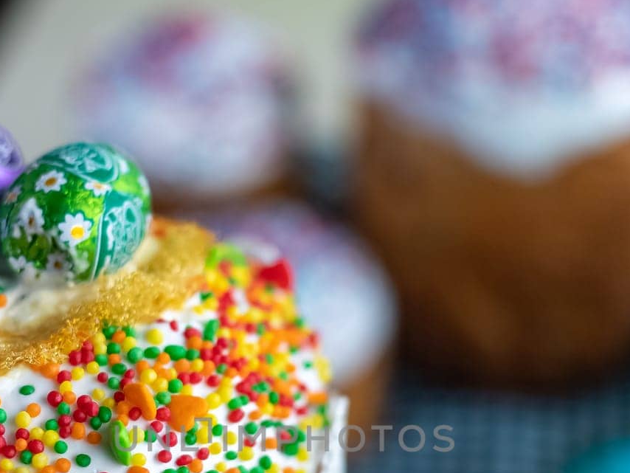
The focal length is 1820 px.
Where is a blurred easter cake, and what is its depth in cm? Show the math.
Location: (195, 107)
Edges: (88, 68), (291, 142)
Apparent size = √((291 - 88)² + (142 - 68)²) = 216 px
True size ≈ 7.6 cm
Distance from the camera = focal length · true size / apparent size = 1820 · 7.6 / 216 = 64.0 cm
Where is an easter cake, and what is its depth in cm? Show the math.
Location: (326, 291)
Edges: (265, 204), (387, 383)
Apparent size = √((387 - 265)² + (383 - 204)²) = 217 px
True size ≈ 7.2 cm
Distance from the camera = focal length · true size / apparent size = 1820 · 7.2 / 217 = 60.4 cm
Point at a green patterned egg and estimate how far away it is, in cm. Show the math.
Location: (74, 212)
Edges: (1, 245), (147, 181)
Apparent size = √((147 - 1)² + (245 - 181)²) = 159 px
True size ≈ 3.4 cm
Distance from the camera = focal length · true size / apparent size = 1820 · 3.4 / 159 = 38.9 cm
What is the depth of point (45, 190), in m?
0.39
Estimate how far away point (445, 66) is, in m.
0.59
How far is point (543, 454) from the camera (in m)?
0.63
